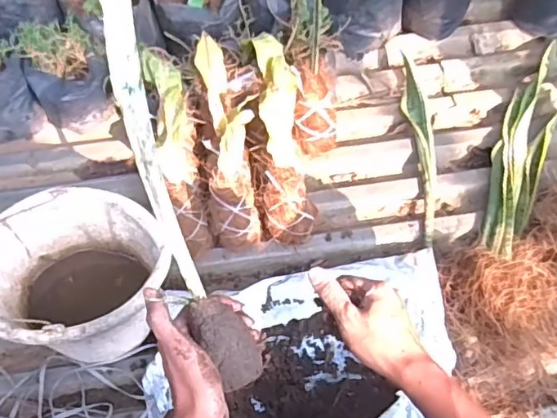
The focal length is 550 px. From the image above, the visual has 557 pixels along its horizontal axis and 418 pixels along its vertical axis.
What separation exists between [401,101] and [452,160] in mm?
145

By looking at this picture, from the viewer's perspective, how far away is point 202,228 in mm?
859

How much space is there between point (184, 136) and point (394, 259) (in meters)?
0.383

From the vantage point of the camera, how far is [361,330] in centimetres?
49.1

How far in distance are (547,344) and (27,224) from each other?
0.734m

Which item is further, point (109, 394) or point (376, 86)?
point (376, 86)

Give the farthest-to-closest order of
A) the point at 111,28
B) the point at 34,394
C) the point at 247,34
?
the point at 247,34 > the point at 34,394 > the point at 111,28

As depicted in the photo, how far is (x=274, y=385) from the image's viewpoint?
0.746m

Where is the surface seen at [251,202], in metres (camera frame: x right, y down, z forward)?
(-0.042, -0.003, 0.869)

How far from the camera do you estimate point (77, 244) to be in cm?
82.2

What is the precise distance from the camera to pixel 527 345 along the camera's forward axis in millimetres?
732

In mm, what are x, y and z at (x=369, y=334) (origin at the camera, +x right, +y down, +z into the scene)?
(83, 115, 487)

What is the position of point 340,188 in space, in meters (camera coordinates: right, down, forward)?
(0.104, -0.027, 0.930)

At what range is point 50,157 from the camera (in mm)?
992

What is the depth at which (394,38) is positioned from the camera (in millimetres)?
1137

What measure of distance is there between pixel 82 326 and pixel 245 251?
305 millimetres

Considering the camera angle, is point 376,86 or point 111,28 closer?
point 111,28

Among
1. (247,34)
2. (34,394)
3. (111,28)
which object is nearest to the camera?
(111,28)

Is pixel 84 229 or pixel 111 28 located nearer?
pixel 111 28

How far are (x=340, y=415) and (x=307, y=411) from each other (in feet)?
0.151

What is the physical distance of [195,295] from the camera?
0.475 meters

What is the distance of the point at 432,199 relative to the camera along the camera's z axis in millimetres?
911

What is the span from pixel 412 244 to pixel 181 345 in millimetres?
525
